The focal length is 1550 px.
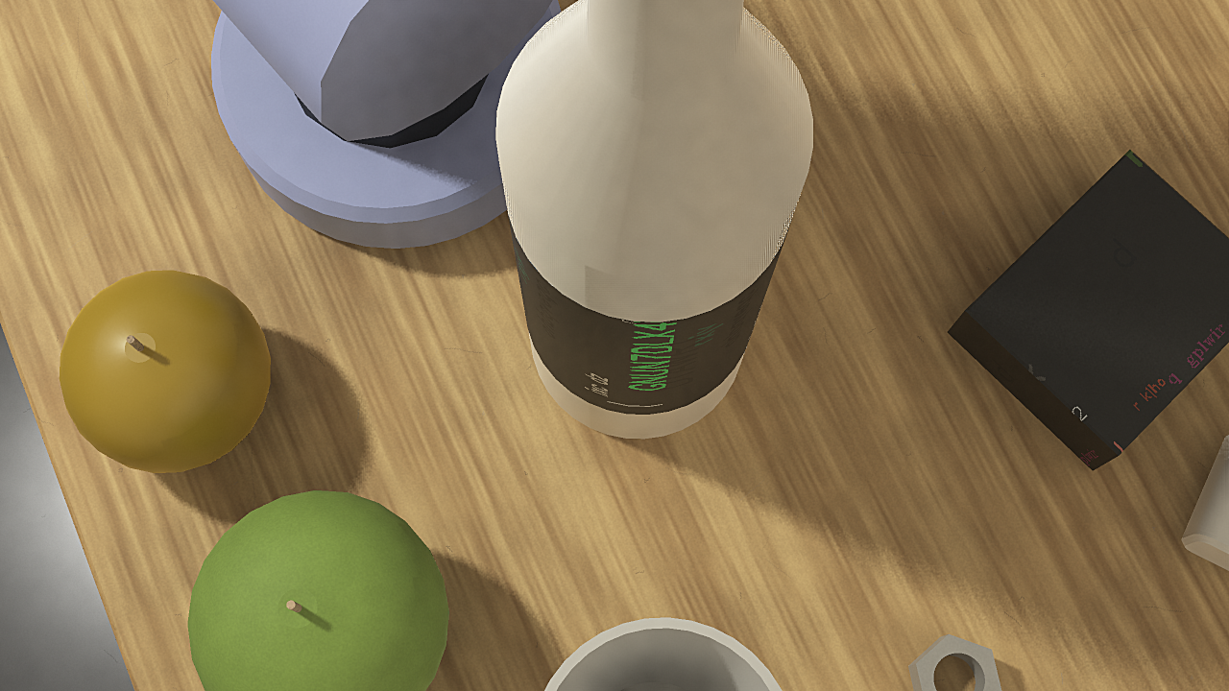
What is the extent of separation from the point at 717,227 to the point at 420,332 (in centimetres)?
22.0

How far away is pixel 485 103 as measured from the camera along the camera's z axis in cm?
53.4

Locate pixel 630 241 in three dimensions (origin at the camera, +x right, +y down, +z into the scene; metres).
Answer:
(0.004, -0.024, 0.350)

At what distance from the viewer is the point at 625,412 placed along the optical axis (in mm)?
498

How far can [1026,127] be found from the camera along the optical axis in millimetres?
571

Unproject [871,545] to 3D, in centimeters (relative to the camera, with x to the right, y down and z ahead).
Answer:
(8.8, 6.9, 53.0)

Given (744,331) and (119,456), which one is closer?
(744,331)

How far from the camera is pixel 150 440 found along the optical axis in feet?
1.597

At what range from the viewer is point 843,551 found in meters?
0.530

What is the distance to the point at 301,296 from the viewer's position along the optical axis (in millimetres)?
552

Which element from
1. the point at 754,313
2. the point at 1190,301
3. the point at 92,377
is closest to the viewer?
the point at 754,313

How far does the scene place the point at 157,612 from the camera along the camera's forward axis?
523 millimetres

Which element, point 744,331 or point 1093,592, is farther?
point 1093,592

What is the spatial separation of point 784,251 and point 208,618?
237mm

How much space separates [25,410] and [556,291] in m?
0.952

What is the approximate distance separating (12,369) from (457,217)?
827mm

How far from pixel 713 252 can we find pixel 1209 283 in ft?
0.807

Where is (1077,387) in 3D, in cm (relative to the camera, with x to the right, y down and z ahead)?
(15.4, 1.4, 51.5)

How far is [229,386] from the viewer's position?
492 millimetres

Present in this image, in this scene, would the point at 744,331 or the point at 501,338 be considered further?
the point at 501,338

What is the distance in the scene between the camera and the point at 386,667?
1.499 ft

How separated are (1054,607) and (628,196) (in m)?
0.267

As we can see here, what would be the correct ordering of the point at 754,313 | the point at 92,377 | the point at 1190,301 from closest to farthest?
the point at 754,313, the point at 92,377, the point at 1190,301
